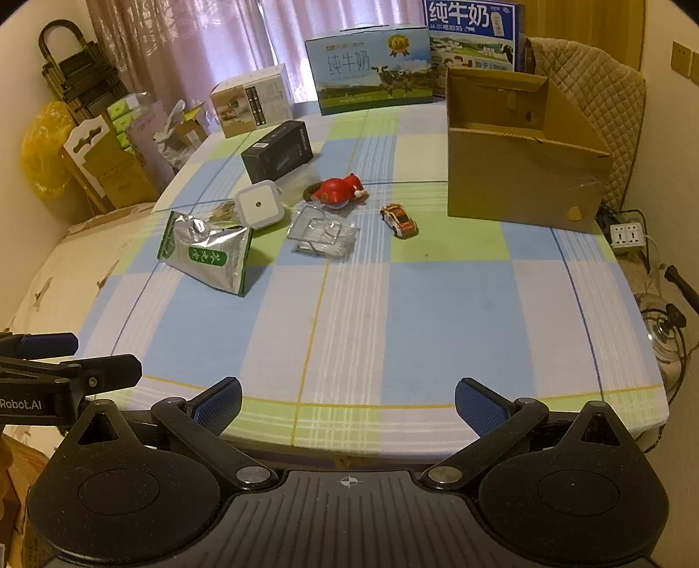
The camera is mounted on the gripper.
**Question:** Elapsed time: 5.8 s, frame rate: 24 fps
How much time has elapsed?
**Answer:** 5.8 s

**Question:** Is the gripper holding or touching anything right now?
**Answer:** No, its jaws are open and nothing is between them.

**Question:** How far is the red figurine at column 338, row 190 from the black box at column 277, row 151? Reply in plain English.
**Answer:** My estimate is 0.151m.

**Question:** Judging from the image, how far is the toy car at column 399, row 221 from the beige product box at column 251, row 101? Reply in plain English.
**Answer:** About 0.538m.

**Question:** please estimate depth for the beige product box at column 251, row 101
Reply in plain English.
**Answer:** About 0.647m from the camera.

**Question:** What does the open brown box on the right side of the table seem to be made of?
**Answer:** It seems to be made of cardboard.

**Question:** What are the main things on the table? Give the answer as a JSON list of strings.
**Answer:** ["open cardboard box", "milk cartons", "small beige and white box", "black box", "white square object with rounded corners", "green and silver pouch", "red object", "toy car", "clear plastic packet"]

